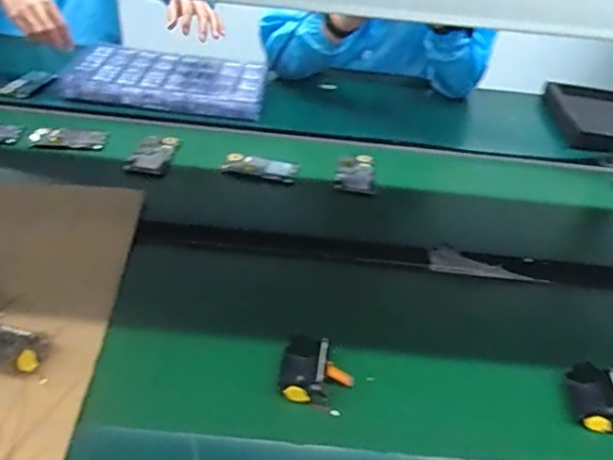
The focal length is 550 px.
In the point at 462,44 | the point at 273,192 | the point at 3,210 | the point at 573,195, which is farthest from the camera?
the point at 462,44

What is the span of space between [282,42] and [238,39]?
123 millimetres

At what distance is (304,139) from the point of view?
3.410ft

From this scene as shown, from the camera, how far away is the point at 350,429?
1.900 feet

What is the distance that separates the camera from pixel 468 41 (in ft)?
3.617

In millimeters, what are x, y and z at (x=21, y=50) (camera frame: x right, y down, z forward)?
(-682, -430, 1301)

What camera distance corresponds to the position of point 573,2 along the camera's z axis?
289 millimetres

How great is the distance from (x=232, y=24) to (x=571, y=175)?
0.751 meters

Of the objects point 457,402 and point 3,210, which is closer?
point 457,402

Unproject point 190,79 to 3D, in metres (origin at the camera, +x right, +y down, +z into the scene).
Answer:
(-0.239, -0.310, 1.136)

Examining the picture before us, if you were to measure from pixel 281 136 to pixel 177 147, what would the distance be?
200mm

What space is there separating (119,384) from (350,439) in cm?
25.2

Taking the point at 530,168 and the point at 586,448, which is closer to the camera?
the point at 586,448

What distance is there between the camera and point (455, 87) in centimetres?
122.9

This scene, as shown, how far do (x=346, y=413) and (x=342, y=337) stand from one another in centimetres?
15.3

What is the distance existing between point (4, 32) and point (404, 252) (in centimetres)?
113.9

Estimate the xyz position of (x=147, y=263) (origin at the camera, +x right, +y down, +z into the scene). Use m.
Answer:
(-0.222, 0.047, 0.757)

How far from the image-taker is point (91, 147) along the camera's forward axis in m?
0.958

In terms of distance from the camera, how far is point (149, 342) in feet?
2.030

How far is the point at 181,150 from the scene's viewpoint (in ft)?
3.187

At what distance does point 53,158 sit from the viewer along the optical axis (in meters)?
0.928

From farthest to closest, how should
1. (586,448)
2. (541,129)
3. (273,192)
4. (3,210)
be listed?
(541,129) → (273,192) → (3,210) → (586,448)

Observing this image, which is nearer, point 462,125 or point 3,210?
point 3,210
